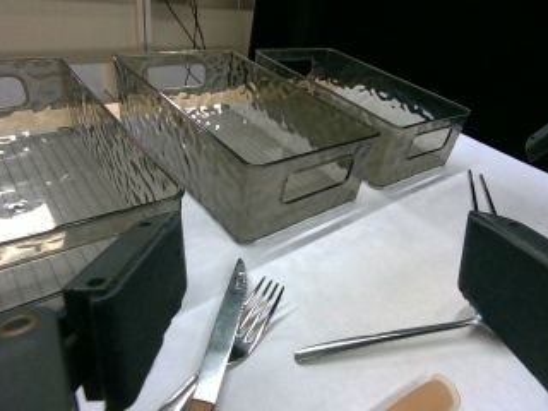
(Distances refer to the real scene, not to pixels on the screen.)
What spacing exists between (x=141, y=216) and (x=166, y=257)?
0.140 meters

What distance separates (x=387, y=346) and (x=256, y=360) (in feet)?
0.295

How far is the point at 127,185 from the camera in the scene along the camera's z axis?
30.8 centimetres

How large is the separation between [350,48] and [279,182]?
2.832 ft

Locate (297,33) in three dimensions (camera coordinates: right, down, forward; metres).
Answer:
(0.064, -0.471, 1.012)

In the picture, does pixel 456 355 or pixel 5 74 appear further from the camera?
pixel 5 74

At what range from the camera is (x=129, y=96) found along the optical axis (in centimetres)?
40.3

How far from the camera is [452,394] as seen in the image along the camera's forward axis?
0.212m

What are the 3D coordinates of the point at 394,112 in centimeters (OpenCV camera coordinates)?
(17.6, -13.6, 53.0)

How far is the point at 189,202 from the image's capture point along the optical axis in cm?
34.3

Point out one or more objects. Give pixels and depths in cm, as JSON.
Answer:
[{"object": "fork", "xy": [254, 312], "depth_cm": 25.5}, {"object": "knife", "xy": [220, 338], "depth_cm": 22.7}]

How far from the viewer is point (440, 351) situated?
24.8 centimetres

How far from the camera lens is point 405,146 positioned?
39.0cm

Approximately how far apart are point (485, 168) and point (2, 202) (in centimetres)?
54.4

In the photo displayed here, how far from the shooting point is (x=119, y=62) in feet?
1.302

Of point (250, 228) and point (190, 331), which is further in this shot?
point (250, 228)

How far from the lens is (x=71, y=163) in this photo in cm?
36.0
